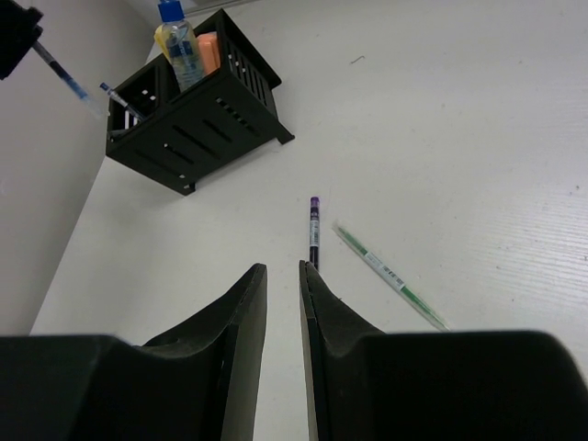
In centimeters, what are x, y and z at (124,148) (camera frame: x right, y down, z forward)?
(-19.7, -8.6, 41.4)

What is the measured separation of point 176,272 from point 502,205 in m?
0.388

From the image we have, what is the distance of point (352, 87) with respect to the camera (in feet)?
1.443

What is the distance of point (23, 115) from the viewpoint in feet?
2.023

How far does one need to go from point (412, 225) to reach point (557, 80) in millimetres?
184

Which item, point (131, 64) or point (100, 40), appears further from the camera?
point (131, 64)

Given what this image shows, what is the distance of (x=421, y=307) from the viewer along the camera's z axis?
0.321 metres

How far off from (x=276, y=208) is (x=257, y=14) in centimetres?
35.6

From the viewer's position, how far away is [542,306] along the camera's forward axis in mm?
279

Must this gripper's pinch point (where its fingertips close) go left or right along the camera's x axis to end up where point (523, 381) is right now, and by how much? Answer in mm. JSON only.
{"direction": "right", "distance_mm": 25}

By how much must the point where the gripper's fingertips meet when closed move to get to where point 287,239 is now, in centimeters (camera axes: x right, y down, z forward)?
(-0.5, -0.1, 26.7)

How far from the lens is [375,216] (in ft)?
1.219

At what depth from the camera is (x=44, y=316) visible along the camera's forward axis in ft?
1.997

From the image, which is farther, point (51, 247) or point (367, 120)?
point (51, 247)

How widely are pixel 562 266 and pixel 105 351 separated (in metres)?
0.337

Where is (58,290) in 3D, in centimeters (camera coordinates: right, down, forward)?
(-40.5, 11.5, 61.2)

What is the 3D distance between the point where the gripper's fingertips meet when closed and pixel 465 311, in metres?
0.221

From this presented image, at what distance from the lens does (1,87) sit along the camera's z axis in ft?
1.935

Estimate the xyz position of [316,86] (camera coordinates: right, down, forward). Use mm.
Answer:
(27, -177, 469)

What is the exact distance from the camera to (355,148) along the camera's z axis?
0.410 m

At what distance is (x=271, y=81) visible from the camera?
492 millimetres

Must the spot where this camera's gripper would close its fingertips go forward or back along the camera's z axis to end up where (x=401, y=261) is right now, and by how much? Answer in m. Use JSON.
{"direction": "forward", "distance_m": 0.195}

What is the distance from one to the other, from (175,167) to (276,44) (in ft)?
0.796

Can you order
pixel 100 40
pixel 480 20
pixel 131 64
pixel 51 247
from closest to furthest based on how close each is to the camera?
pixel 480 20, pixel 51 247, pixel 100 40, pixel 131 64

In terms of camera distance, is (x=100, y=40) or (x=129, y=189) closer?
(x=129, y=189)

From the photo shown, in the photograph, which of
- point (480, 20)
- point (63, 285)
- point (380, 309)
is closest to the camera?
point (380, 309)

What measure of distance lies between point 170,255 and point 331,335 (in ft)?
1.526
